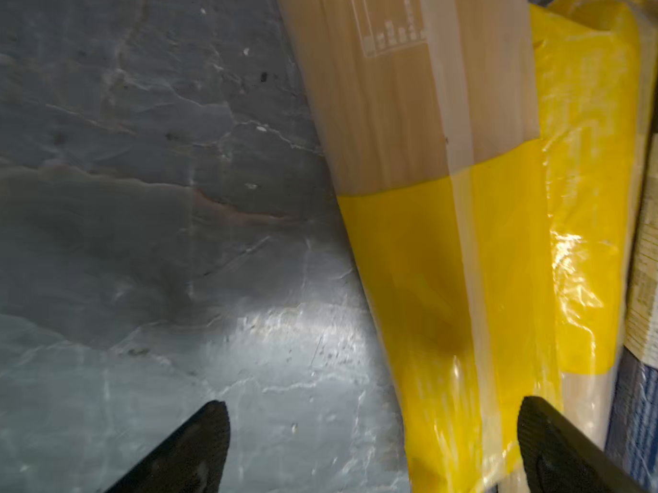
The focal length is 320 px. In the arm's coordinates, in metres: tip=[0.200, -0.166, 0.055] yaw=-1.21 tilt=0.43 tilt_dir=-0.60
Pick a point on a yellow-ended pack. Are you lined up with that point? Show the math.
Yellow-ended pack: at (439, 264)
Spot straight below the gripper: (332, 341)
Error right in the image ≈ 0.027 m
Error up in the image ≈ 0.041 m
Image right, in the arm's axes = (cos(yaw), sin(yaw)) = (cos(-1.21), sin(-1.21)) = (0.353, -0.936)
Image up, in the arm's axes = (-sin(yaw), cos(yaw)) = (0.936, 0.353)
Move = error right × image right + error up × image up = 0.027 × (0.353, -0.936) + 0.041 × (0.936, 0.353) = (0.048, -0.011) m
Goal = tip + move = (0.200, -0.166) + (0.048, -0.011) = (0.248, -0.177) m
Length of the move = √(0.048² + (-0.011)²) = 0.049 m
Lined up (within 0.02 m)? 0.049 ≥ 0.02, so no
